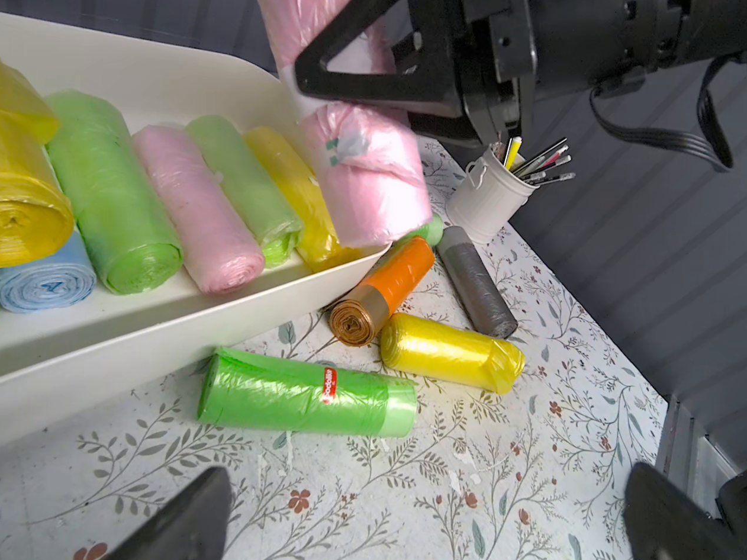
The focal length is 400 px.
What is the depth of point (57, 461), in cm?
20.6
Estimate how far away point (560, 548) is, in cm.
34.6
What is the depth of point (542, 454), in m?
0.405
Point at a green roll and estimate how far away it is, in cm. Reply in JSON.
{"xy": [131, 238], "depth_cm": 25.1}
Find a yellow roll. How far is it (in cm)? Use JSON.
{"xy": [431, 350], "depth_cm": 35.6}
